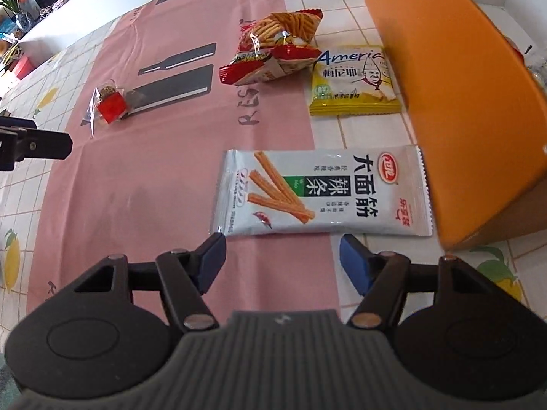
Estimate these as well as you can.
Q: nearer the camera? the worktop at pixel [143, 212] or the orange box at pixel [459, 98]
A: the orange box
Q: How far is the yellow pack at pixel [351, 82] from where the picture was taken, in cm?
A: 20cm
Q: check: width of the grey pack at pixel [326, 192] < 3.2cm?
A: no
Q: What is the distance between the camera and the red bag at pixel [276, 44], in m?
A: 0.19m
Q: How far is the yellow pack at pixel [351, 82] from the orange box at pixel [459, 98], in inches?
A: 4in
